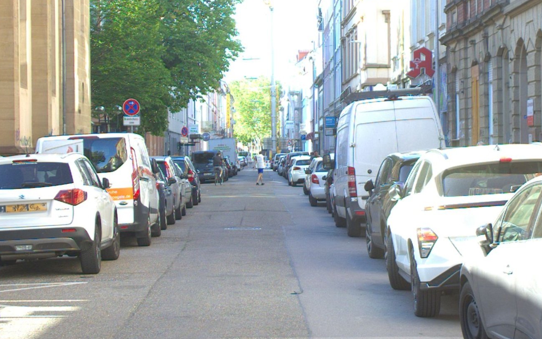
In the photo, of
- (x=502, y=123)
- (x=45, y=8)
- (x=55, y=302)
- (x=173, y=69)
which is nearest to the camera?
(x=55, y=302)

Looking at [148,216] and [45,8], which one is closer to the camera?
[148,216]

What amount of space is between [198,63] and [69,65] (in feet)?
58.7

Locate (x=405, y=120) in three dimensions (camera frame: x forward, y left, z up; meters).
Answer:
(26.67, -2.53, 0.92)

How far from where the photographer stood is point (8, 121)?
1466 inches

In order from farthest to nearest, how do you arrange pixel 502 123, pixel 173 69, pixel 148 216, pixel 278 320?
pixel 173 69, pixel 502 123, pixel 148 216, pixel 278 320

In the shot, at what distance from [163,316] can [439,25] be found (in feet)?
113

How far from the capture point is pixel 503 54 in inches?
1342

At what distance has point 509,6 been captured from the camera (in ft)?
104

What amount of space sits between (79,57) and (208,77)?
17.1 metres

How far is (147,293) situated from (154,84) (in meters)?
40.9

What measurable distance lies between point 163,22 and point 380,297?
43639mm

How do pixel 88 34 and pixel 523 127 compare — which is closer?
pixel 523 127

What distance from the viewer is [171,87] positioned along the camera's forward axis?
192ft

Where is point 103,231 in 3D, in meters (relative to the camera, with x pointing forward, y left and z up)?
(18.23, 2.15, -0.79)

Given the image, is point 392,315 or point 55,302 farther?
point 55,302

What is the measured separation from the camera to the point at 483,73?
37591 millimetres

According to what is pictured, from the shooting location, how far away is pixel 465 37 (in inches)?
1527

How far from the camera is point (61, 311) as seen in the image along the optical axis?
13.9 m

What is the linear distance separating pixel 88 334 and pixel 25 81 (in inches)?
1025

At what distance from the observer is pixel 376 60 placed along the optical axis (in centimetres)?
7435

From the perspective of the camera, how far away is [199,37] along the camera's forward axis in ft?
217

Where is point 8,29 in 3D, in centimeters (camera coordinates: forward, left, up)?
(3717, 687, 363)
